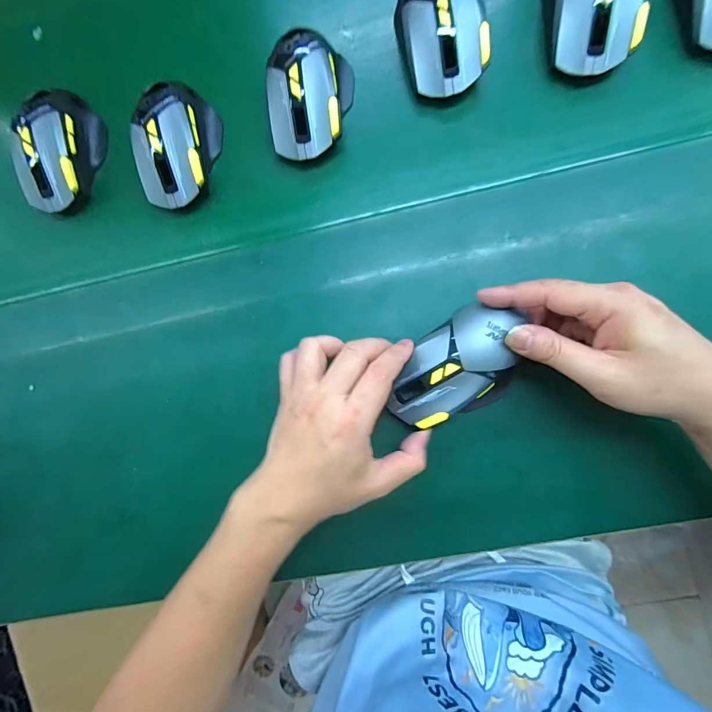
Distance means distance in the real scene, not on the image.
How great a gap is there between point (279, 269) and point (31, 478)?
1.035 ft

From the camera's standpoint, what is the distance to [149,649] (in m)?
0.253

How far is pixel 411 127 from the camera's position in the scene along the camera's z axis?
328 mm

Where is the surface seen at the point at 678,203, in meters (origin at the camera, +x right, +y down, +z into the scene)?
(0.263, -0.124, 0.293)

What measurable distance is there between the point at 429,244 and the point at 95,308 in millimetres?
313

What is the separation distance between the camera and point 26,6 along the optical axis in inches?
16.98

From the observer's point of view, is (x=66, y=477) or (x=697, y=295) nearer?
(x=697, y=295)

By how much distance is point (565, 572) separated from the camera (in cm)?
38.7

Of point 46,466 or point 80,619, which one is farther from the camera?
point 80,619

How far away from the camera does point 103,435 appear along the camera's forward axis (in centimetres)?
34.0

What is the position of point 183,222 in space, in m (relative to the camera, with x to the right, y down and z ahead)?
(-0.162, -0.126, 0.341)

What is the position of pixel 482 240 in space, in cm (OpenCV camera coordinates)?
(10.7, -9.7, 30.5)

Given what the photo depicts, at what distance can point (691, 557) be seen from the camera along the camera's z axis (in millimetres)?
887

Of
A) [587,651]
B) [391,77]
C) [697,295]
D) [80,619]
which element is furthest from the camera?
[80,619]

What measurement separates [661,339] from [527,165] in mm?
188

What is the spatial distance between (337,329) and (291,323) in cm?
4.1

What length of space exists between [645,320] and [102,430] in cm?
44.0

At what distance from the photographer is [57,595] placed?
34.0 cm

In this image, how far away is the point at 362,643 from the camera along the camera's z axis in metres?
0.335

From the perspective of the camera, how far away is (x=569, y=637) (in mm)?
260

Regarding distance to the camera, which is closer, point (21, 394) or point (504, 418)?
point (504, 418)

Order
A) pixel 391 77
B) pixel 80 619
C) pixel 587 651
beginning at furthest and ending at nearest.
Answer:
pixel 80 619, pixel 391 77, pixel 587 651

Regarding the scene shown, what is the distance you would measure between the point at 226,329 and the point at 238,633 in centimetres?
24.1
